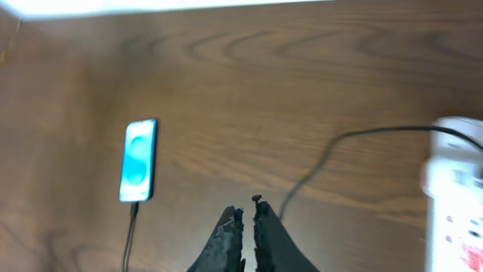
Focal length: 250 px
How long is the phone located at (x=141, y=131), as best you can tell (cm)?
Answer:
15.8 cm
